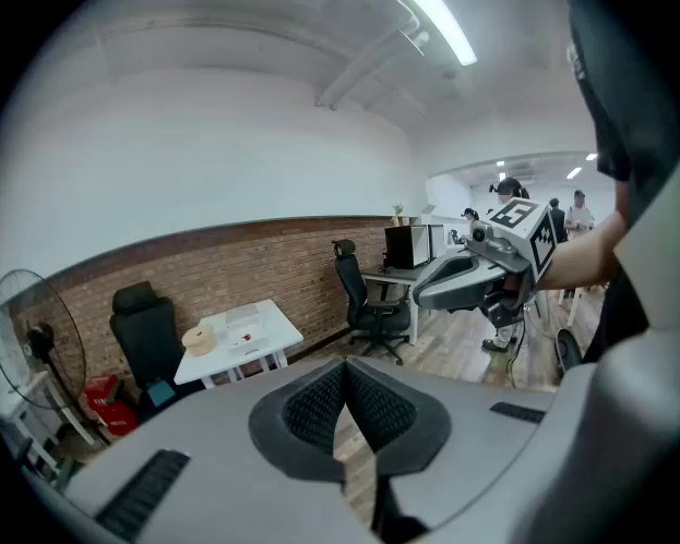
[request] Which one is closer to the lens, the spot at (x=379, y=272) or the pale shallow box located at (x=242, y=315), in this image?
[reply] the pale shallow box located at (x=242, y=315)
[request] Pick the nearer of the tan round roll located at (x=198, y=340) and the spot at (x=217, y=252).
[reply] the tan round roll located at (x=198, y=340)
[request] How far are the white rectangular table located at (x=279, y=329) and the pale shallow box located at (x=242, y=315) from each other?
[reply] roughly 0.25 meters
